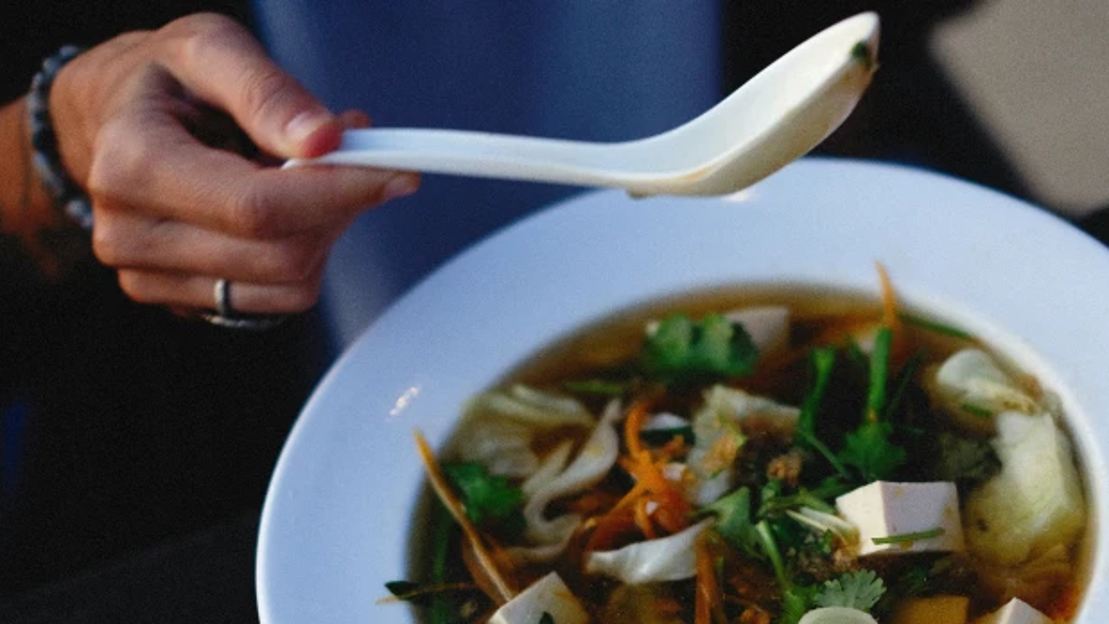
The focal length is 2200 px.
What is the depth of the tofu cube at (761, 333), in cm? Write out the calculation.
Opposite edges: (725, 316), (790, 316)
Real size ≈ 2.0 cm
Apparent size = 790 - 725 = 65 px
Depth = focal length × real size / apparent size = 2200 × 2.0 / 65 = 67.7 cm
